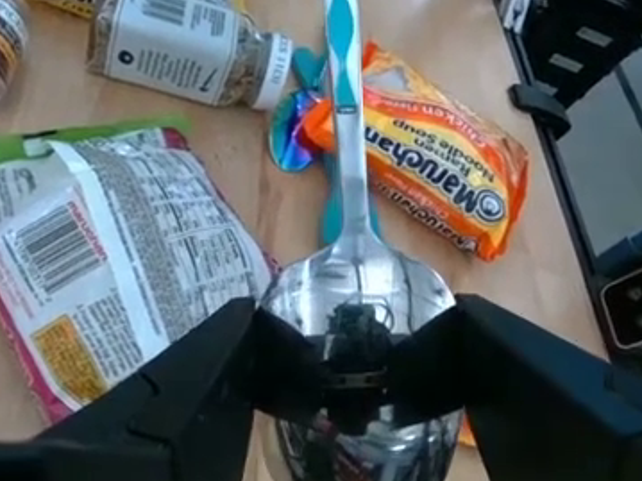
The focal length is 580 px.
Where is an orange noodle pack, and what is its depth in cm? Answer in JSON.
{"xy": [447, 165], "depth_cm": 33.5}
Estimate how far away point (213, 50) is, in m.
0.307
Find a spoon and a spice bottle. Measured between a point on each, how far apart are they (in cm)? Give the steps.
Spoon: pixel (360, 465), depth ≈ 9.4 cm
Spice bottle: pixel (174, 43), depth ≈ 30.2 cm
Difference across the image ≈ 14.9 cm
Depth difference = 30.2 - 9.4 = 20.8 cm
Distance = √(difference across the image² + depth difference²) = √(14.9² + 20.8²) = 25.6 cm
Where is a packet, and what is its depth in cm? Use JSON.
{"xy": [109, 251], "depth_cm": 21.8}
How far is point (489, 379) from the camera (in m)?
0.088
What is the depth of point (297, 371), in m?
0.094
